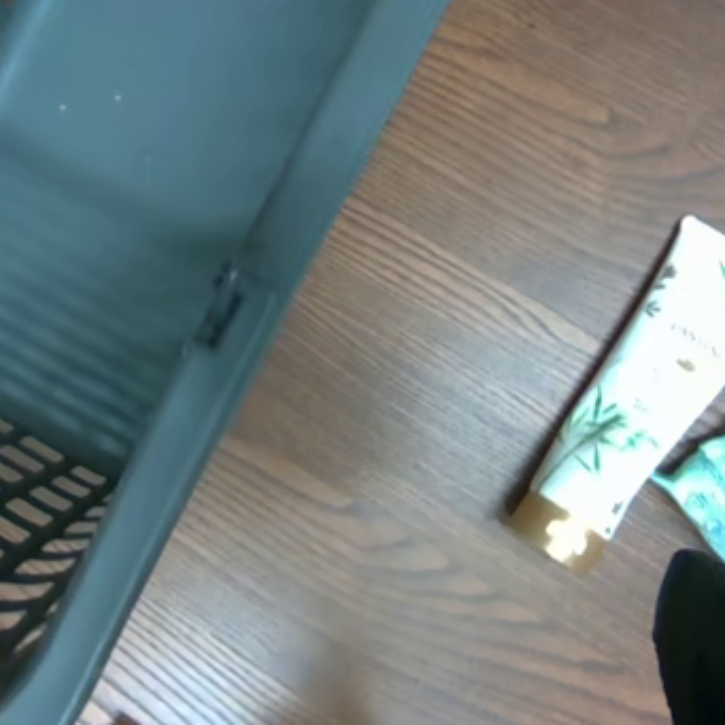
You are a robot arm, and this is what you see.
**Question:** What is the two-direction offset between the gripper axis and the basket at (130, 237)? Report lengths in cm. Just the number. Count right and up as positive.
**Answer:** -9.9, -6.3

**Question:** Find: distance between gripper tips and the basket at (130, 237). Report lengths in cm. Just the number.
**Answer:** 38.2

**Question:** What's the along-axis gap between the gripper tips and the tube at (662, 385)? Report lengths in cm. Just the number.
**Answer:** 26.4

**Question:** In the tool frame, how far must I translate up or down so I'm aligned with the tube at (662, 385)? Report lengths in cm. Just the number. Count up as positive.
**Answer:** -11.7

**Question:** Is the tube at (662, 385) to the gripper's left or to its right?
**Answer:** right

